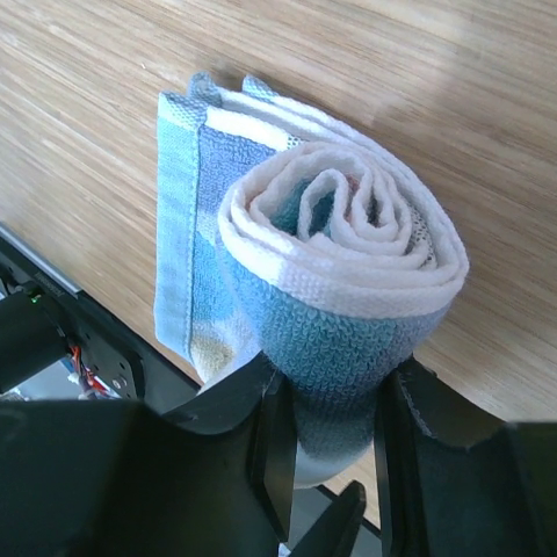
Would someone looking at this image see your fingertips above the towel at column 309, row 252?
No
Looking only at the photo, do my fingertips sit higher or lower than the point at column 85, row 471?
Higher
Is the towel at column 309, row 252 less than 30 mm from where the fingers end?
No
